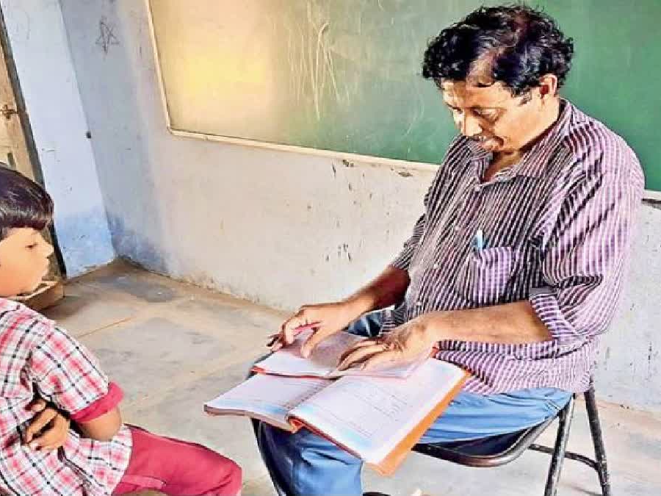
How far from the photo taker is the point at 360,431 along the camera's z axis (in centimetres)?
114

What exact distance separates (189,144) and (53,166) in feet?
2.71

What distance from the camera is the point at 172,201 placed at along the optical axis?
11.4 ft

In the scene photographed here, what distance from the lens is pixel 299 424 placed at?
1.18 metres

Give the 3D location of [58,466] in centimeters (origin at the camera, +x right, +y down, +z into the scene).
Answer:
(-46, 37, 118)

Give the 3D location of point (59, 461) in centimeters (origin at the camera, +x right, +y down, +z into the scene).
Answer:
(-46, 36, 119)

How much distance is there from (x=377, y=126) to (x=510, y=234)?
1.24 metres

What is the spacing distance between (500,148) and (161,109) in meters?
2.25

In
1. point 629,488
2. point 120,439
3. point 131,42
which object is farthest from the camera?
point 131,42

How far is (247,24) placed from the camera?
2731mm

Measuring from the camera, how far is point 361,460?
44.3 inches

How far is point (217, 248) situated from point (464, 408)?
7.26 ft

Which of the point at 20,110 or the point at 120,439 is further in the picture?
the point at 20,110

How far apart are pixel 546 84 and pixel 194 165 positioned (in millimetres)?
2233

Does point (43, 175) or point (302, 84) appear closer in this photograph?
point (302, 84)

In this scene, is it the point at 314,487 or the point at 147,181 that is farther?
the point at 147,181

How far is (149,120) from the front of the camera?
337 cm

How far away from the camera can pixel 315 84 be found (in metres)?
2.59

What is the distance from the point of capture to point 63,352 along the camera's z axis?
1087 millimetres

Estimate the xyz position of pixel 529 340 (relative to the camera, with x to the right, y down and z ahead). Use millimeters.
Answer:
(345, 161, 1241)

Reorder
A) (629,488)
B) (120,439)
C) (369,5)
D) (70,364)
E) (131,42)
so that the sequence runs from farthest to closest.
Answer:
(131,42)
(369,5)
(629,488)
(120,439)
(70,364)

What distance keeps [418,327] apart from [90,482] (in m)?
0.65

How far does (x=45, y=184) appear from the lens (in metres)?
3.53
